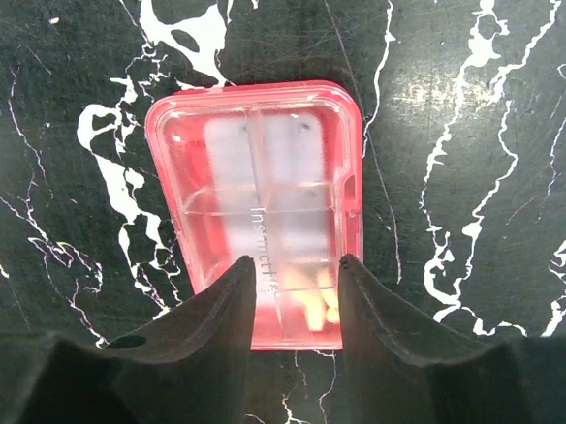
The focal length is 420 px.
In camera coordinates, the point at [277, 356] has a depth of 22cm.
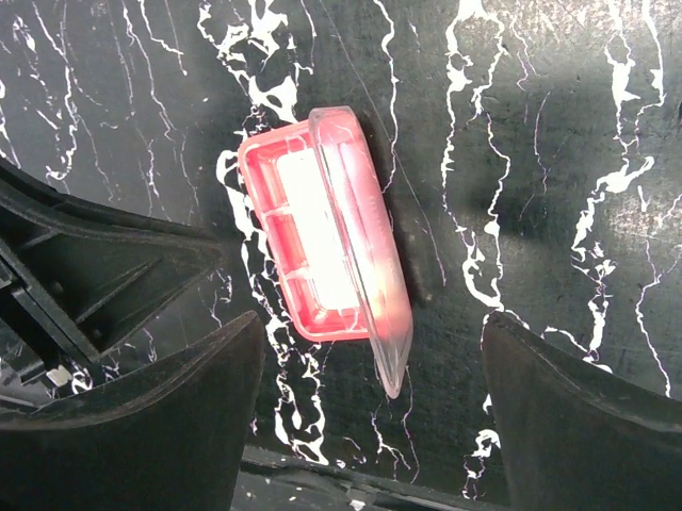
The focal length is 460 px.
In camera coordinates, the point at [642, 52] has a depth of 17cm.
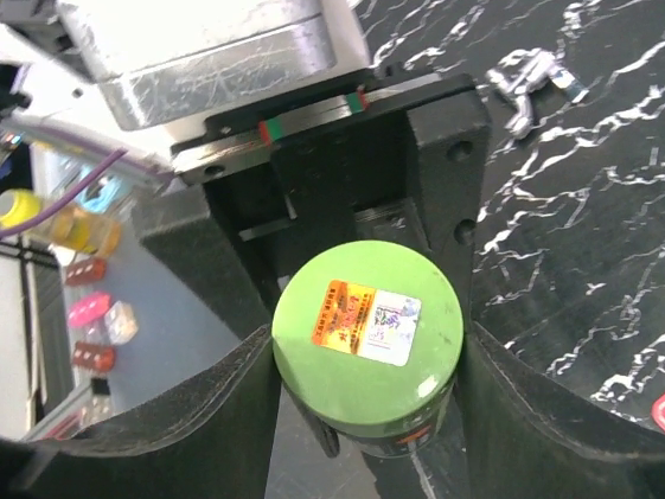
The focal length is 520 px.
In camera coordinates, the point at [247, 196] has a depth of 17cm.
